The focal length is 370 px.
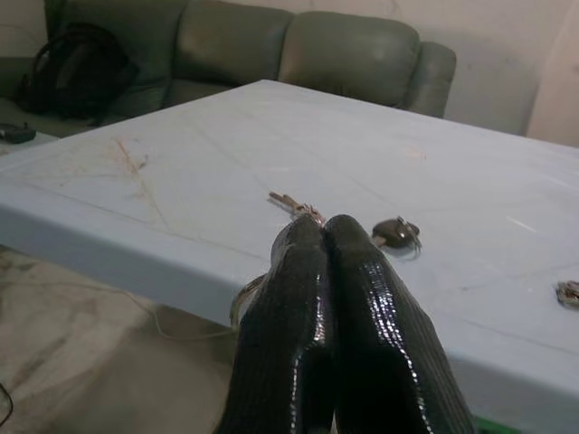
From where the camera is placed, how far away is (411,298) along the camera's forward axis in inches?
2.68

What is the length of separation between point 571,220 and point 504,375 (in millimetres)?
278

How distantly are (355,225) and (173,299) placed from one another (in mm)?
194

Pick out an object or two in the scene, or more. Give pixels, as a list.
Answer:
- thin wire key ring (246,297)

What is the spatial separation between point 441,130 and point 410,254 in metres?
0.519

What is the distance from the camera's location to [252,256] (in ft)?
0.794

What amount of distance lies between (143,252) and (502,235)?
30.5cm

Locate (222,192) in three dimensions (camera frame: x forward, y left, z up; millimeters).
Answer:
(317, 58, 20)

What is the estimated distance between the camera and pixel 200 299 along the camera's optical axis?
0.242 meters

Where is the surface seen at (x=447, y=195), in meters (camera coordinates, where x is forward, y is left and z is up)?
(0.398, -0.175, 0.022)

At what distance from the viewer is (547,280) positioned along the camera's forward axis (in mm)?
271

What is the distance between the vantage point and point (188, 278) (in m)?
0.238

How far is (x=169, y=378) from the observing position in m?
0.927

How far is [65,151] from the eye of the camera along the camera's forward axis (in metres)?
0.340

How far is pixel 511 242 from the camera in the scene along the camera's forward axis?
0.318 meters

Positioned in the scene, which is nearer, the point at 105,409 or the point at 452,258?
the point at 452,258

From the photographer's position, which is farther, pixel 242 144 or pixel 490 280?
pixel 242 144

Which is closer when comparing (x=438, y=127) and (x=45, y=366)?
(x=438, y=127)
